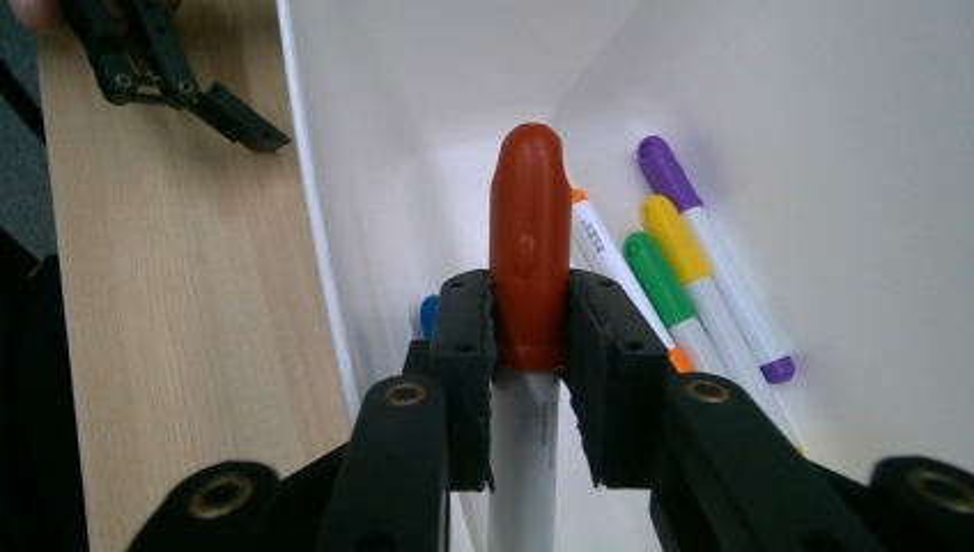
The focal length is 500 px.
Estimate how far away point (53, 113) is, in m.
0.248
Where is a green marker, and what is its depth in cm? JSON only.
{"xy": [667, 295], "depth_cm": 22.1}
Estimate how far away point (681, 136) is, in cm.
25.5
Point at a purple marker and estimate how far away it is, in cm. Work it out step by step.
Location: (665, 173)
Edge pixels: (645, 142), (787, 378)
Size in the image = √((787 - 645)² + (378 - 142)²) = 275 px
Actual size ≈ 12.9 cm
Distance = focal length · actual size / size in the image = 500 · 12.9 / 275 = 23.5 cm
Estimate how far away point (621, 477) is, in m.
0.075
